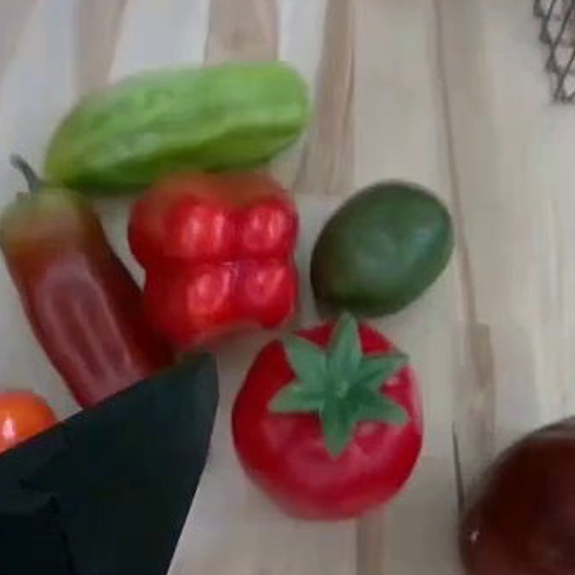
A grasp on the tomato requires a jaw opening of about 6.3 cm.
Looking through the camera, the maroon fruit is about 17.5 cm away.
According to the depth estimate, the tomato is 17.4 cm from the camera.
